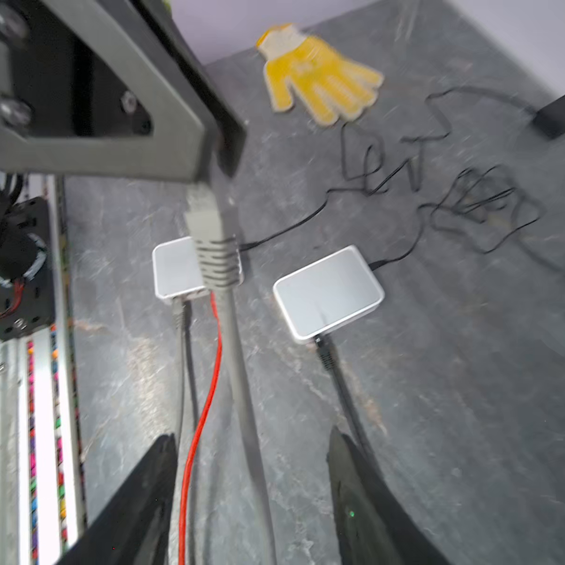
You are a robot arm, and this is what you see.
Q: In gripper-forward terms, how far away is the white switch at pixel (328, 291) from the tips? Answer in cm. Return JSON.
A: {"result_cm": 23.8}
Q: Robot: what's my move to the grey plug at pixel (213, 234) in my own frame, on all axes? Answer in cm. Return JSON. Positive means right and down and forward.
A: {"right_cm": -0.9, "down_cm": -5.7, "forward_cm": 2.1}
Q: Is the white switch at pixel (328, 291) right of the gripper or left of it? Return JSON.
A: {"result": "right"}
